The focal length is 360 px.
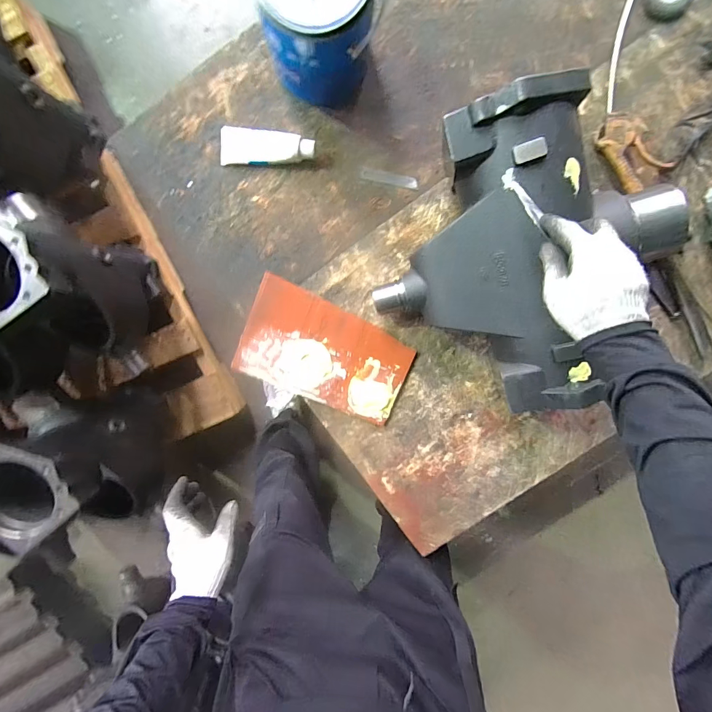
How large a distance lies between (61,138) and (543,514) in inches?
67.21

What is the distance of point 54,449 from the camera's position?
81.2 cm

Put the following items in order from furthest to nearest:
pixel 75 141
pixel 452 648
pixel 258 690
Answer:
pixel 75 141 → pixel 452 648 → pixel 258 690

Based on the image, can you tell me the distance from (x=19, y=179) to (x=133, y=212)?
24.8 centimetres

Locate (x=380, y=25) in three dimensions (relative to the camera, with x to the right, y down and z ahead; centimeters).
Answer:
(3.8, -52.0, 57.0)

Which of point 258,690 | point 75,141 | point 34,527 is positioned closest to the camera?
point 258,690

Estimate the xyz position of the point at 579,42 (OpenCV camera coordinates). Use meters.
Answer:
(0.367, -0.515, 0.596)

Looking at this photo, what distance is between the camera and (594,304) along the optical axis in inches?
13.48

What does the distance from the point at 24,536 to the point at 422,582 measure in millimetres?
721

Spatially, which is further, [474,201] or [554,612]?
[554,612]

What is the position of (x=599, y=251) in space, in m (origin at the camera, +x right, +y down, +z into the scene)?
(0.239, -0.102, 0.356)

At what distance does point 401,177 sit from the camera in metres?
0.608

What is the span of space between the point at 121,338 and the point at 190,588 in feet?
1.808

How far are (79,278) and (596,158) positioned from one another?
944mm

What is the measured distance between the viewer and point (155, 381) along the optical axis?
1033 millimetres

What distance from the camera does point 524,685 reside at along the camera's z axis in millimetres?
1286

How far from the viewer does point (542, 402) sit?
0.511 meters

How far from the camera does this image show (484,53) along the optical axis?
0.583 metres

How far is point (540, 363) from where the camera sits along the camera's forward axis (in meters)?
0.501

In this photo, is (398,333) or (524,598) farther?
(524,598)

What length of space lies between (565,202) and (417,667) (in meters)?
0.635

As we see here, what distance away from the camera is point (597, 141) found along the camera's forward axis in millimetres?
608
